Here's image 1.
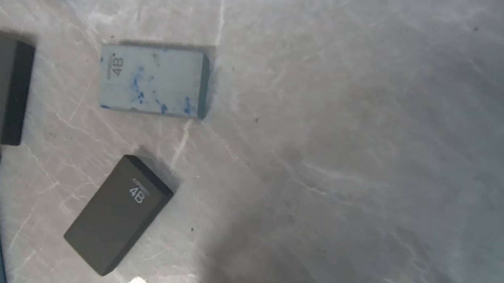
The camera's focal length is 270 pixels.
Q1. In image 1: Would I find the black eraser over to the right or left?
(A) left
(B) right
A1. (A) left

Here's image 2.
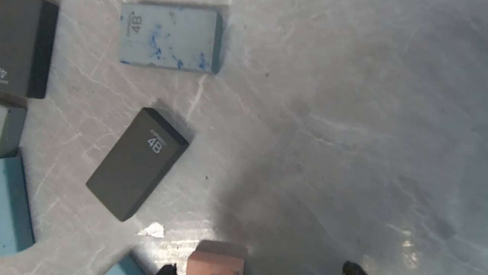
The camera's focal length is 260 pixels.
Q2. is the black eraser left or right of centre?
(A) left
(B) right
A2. (A) left

